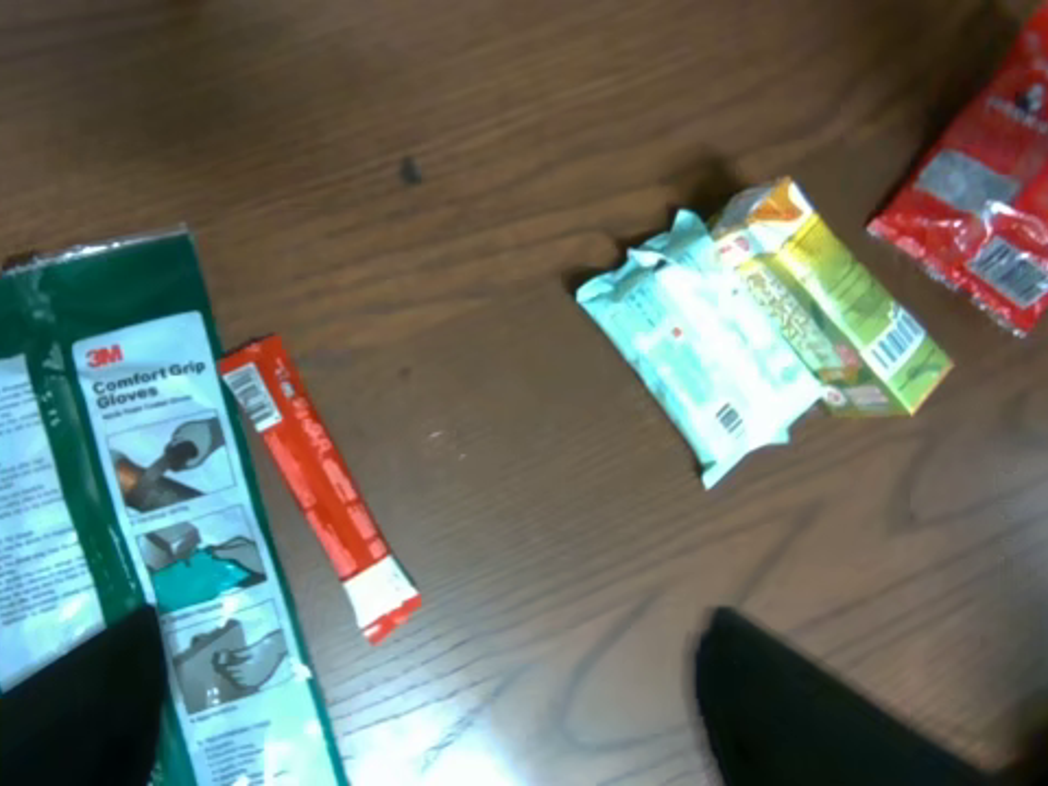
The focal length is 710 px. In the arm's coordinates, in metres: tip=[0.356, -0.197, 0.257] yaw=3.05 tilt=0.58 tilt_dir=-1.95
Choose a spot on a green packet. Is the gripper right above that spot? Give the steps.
Green packet: pixel (60, 356)
Where the gripper would land: (325, 512)
Gap right in the image ≈ -0.124 m
Gap up in the image ≈ 0.072 m
Image right, in the arm's axes = (cos(yaw), sin(yaw)) = (cos(3.05), sin(3.05)) = (-0.996, 0.091)
Image up, in the arm's axes = (-sin(yaw), cos(yaw)) = (-0.091, -0.996)
Move = gap right · image right + gap up · image up = -0.124 · (-0.996, 0.091) + 0.072 · (-0.091, -0.996) = (0.117, -0.083) m
Target = tip + move = (0.356, -0.197) + (0.117, -0.083) = (0.473, -0.280) m
Length of the move = √(0.117² + (-0.083)²) = 0.143 m
Lined up (within 0.02 m)? 0.143 ≥ 0.02, so no
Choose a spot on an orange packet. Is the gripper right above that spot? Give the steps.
Orange packet: pixel (258, 372)
Where the gripper would land: (325, 512)
Gap right in the image ≈ -0.034 m
Gap up in the image ≈ 0.068 m
Image right, in the arm's axes = (cos(yaw), sin(yaw)) = (cos(3.05), sin(3.05)) = (-0.996, 0.091)
Image up, in the arm's axes = (-sin(yaw), cos(yaw)) = (-0.091, -0.996)
Move = gap right · image right + gap up · image up = -0.034 · (-0.996, 0.091) + 0.068 · (-0.091, -0.996) = (0.028, -0.071) m
Target = tip + move = (0.356, -0.197) + (0.028, -0.071) = (0.384, -0.268) m
Length of the move = √(0.028² + (-0.071)²) = 0.076 m
Lined up (within 0.02 m)? 0.076 ≥ 0.02, so no
